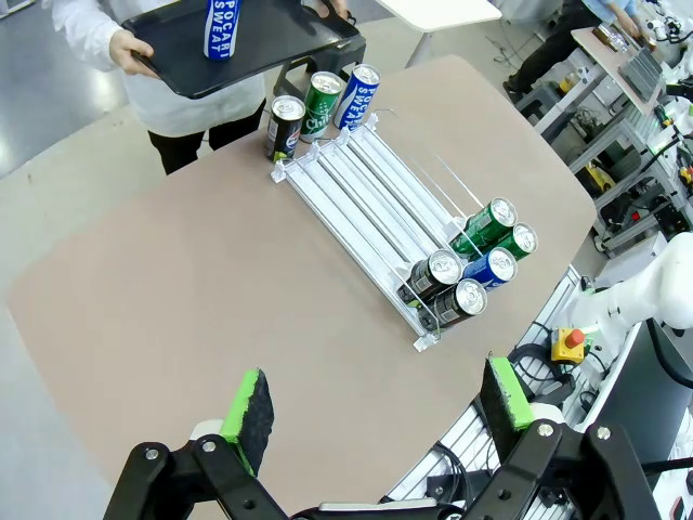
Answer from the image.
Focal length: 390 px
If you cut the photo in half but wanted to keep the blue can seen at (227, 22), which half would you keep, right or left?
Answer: Left
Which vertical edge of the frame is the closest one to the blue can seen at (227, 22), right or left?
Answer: Left
